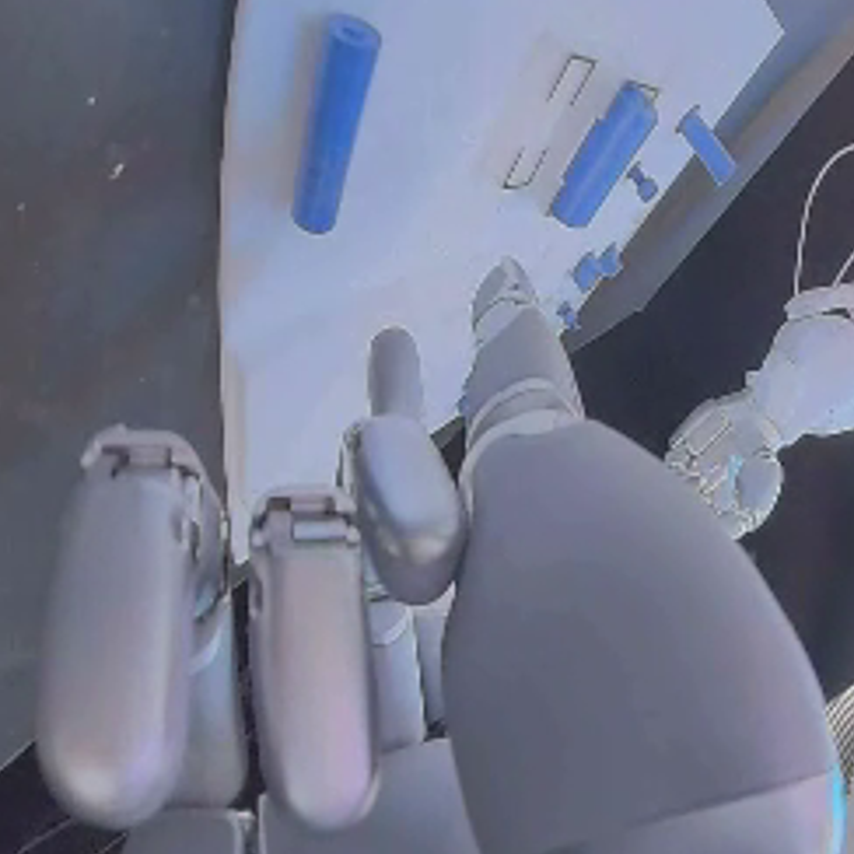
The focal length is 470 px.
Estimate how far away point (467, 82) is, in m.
0.142
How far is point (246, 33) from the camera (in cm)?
8.1
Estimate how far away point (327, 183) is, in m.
0.117
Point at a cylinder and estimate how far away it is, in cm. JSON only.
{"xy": [334, 124], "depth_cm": 10.4}
